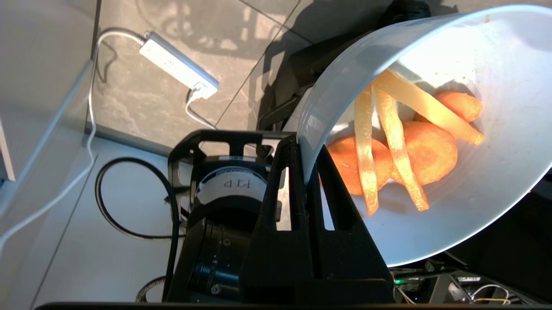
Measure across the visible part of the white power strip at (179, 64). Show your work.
Physical span ≈ 6.5 cm
Edges: (171, 75), (186, 55)
Apparent span = √((186 - 171)² + (75 - 55)²) = 25 px
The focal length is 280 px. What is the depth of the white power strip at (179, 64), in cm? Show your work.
Depth = focal length × physical span / apparent span = 280 × 6.5 / 25 = 72.8 cm
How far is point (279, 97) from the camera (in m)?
0.700
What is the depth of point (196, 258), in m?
0.215
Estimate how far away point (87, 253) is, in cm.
75.6
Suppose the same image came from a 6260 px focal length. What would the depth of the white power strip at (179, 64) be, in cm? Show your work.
Depth = focal length × physical span / apparent span = 6260 × 6.5 / 25 = 1627.6 cm
